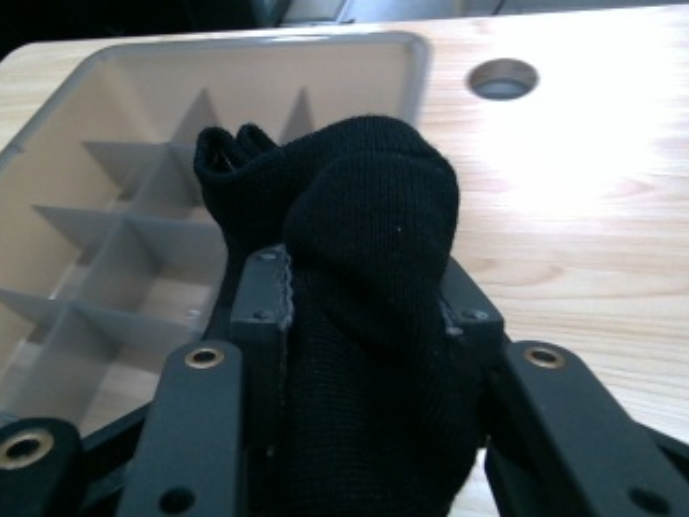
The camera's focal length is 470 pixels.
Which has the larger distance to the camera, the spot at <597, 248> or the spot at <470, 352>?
Probably the spot at <597, 248>.
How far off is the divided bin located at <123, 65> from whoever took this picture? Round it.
About 32 cm.
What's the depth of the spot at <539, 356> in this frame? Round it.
Estimated at 7 cm.
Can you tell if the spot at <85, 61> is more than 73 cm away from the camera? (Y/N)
N
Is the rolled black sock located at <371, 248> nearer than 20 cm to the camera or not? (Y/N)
Y
